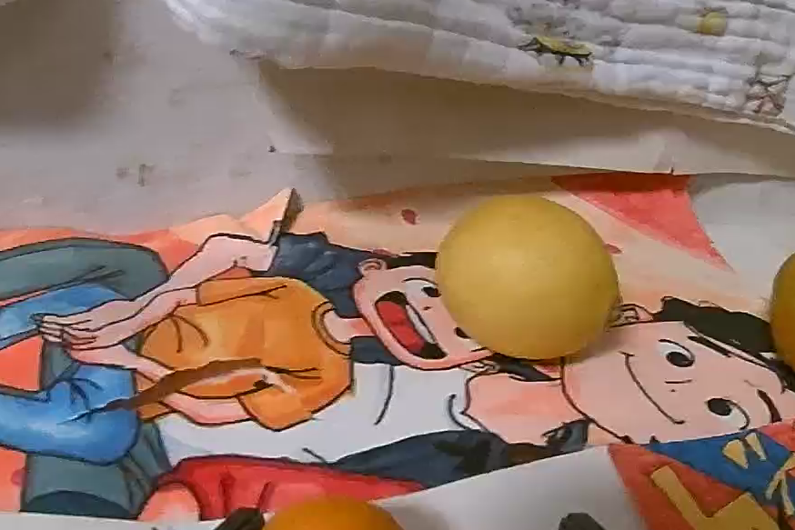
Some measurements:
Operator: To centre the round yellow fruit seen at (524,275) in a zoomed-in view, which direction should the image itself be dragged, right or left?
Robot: left
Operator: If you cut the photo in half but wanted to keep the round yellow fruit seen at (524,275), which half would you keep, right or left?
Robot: right
